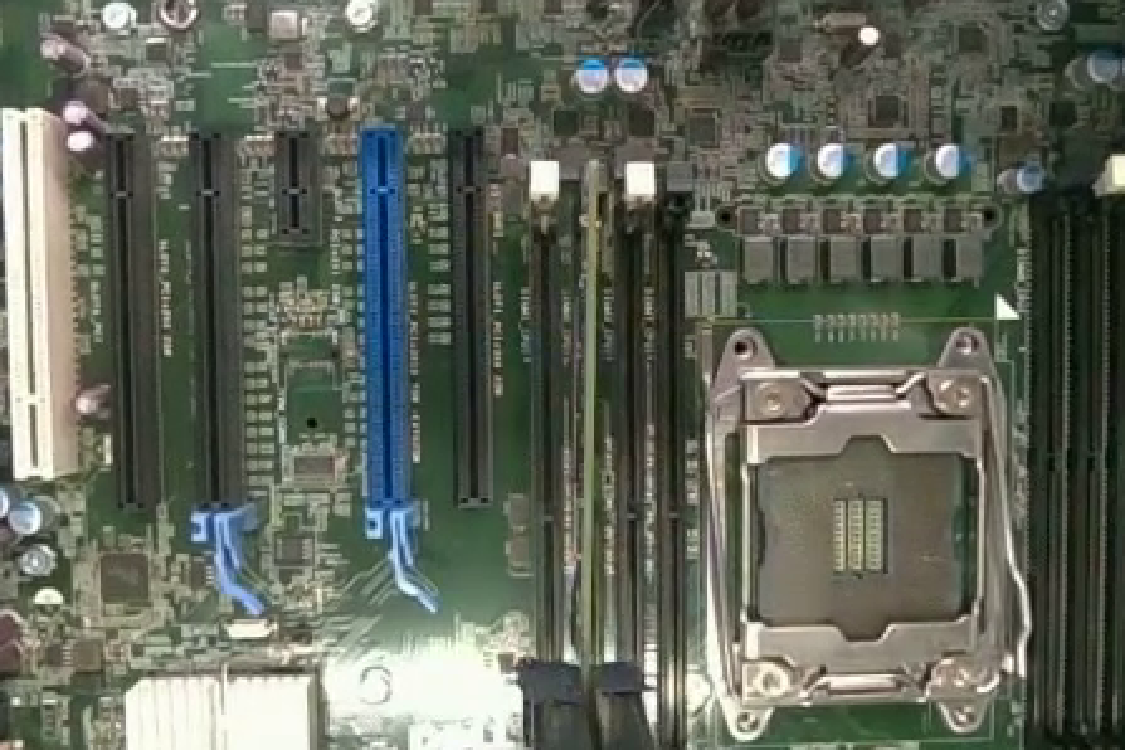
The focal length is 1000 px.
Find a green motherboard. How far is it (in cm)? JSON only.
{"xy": [562, 341], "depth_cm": 24.5}
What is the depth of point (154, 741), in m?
0.239
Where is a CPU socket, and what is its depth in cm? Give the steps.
Position in the image: (864, 585)
Opposite edges: (861, 368), (868, 703)
Size in the image = √((868 - 861)² + (703 - 368)²) = 335 px
Physical size ≈ 8.4 cm
Depth = focal length · physical size / size in the image = 1000 · 8.4 / 335 = 25.1 cm
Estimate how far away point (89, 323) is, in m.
0.242
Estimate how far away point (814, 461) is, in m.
0.245
